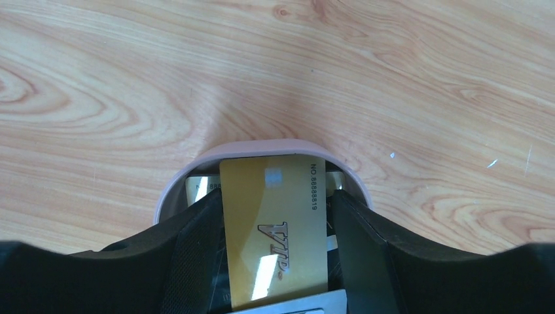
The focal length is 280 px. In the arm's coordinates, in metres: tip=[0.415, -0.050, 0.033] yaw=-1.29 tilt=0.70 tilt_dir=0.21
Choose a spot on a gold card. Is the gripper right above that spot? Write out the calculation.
Gold card: at (273, 229)
Spot straight below the gripper: (281, 195)
Error right in the picture ~ -0.004 m
Error up in the picture ~ -0.017 m
Picture right, in the arm's axes = (cos(yaw), sin(yaw)) = (cos(-1.29), sin(-1.29)) = (0.277, -0.961)
Picture up, in the arm's axes = (-sin(yaw), cos(yaw)) = (0.961, 0.277)
Move = error right * picture right + error up * picture up = -0.004 * (0.277, -0.961) + (-0.017) * (0.961, 0.277) = (-0.017, -0.001) m
New position = tip + move = (0.415, -0.050) + (-0.017, -0.001) = (0.398, -0.051) m
Distance to move = sqrt((-0.017)**2 + (-0.001)**2) = 0.017 m
Lined up (within 0.02 m)? 0.017 < 0.02, so yes
